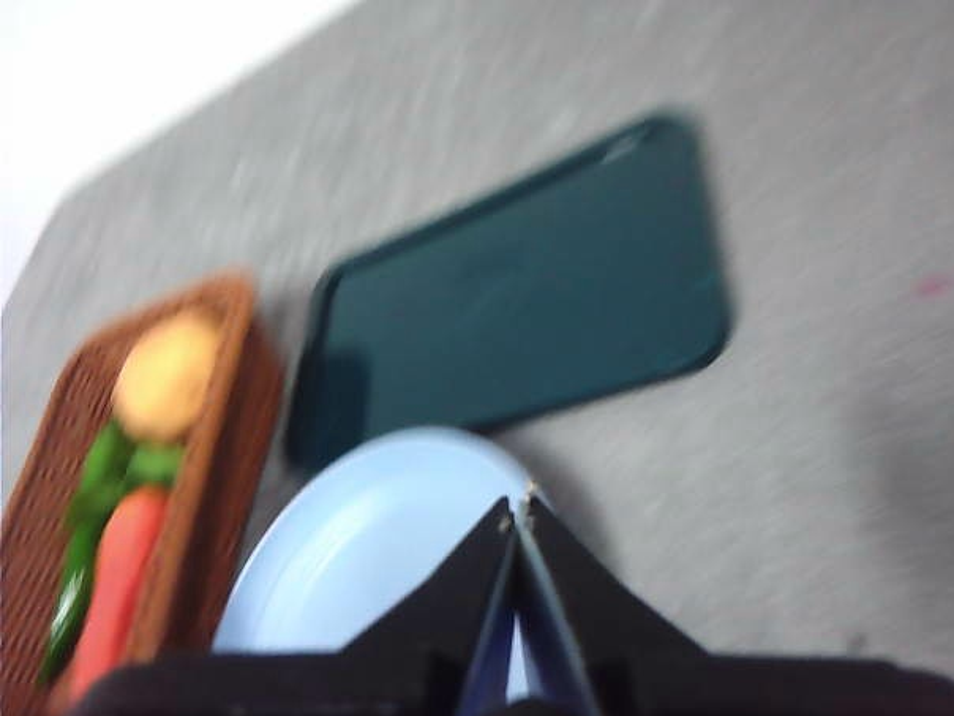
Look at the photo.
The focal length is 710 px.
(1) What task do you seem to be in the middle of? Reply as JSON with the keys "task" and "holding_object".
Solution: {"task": "moving toy food between containers on a table", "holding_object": false}
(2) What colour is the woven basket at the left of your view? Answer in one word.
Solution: Brown
(3) I need to line up with the carrot @ (116, 588). How far sideways? In cm, please.
Solution: That's 21.3 centimeters left.
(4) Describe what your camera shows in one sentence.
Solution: A dark gripper points down at a grey surface holding a round plate, a dark rectangular tray and a basket with what look like toy vegetables in it.
(5) In the picture from the camera on the wrist, what's the up/down difference between the carrot @ (116, 588) and the gripper's direction line? In cm, please.
Solution: That's 16.9 centimeters down, gripper frame.
(6) Along the viewing direction, how far away is the carrot @ (116, 588)? In cm, please.
Solution: Approximately 37.8 centimeters.
